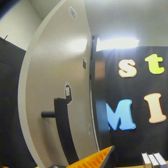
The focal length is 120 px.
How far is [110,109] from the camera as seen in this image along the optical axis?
96.5cm

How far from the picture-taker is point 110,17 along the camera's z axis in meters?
1.960

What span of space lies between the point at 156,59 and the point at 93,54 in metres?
0.868

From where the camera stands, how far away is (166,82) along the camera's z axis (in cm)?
86.1

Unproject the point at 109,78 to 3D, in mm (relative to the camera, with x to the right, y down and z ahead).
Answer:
(253, -63, 1101)

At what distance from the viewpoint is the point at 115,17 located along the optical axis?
1921mm

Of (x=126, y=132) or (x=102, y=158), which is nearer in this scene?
(x=102, y=158)

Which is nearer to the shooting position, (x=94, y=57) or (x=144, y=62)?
(x=94, y=57)

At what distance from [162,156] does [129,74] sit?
0.954 metres

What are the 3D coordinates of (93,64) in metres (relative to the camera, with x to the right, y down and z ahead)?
(0.038, -0.093, 0.492)

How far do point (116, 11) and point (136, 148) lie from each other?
2453 mm

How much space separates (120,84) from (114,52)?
0.478 metres

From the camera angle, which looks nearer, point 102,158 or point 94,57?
point 102,158

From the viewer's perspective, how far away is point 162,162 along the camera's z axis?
0.997 feet

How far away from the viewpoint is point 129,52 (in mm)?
1171

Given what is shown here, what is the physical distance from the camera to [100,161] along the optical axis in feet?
0.323

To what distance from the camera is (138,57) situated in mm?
1096

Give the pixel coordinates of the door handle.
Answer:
(63,129)
